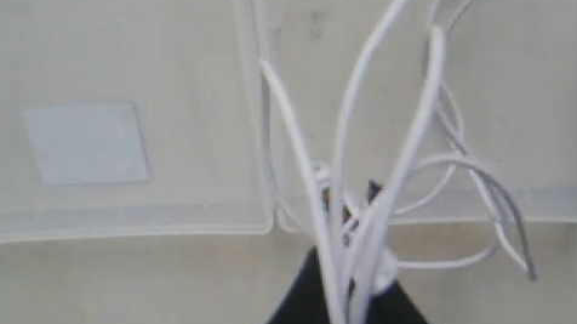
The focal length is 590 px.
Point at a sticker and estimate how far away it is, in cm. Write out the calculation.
Position in the image: (86, 145)
Opposite edges: (32, 147), (140, 141)
Apparent size = sqrt((140 - 32)^2 + (147 - 141)^2) = 108 px
Actual size: about 3.1 cm
Distance = focal length * actual size / apparent size = 590 * 3.1 / 108 = 16.9 cm
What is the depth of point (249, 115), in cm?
16.8
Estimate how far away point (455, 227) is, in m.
0.183
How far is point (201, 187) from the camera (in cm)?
17.8
